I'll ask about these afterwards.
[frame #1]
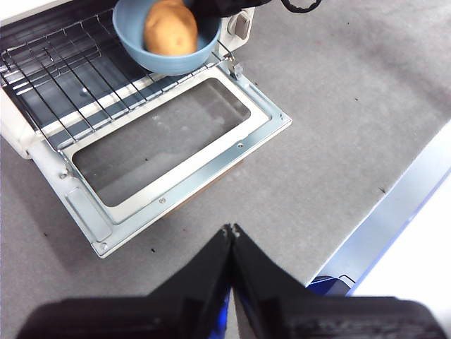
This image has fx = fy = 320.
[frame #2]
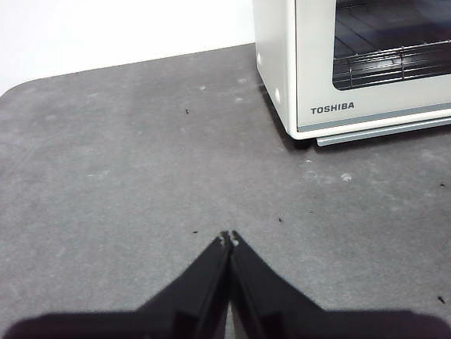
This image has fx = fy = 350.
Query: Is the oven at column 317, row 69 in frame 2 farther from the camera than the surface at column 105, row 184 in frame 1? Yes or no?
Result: no
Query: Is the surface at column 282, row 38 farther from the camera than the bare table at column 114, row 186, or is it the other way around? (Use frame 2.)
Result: bare table at column 114, row 186
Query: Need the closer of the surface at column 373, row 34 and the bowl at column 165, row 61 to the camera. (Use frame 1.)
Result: bowl at column 165, row 61
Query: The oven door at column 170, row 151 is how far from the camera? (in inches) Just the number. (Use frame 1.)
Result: 17.6
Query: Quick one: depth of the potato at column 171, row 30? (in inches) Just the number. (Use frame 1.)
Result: 13.6
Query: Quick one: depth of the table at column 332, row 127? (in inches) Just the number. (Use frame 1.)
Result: 19.5
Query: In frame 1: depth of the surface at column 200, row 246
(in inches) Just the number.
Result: 15.4
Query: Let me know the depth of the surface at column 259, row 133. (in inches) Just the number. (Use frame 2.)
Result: 16.6
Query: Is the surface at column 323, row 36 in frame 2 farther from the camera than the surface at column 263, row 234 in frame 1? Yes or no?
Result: no
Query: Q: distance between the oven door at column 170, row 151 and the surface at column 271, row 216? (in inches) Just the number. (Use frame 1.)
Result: 6.5
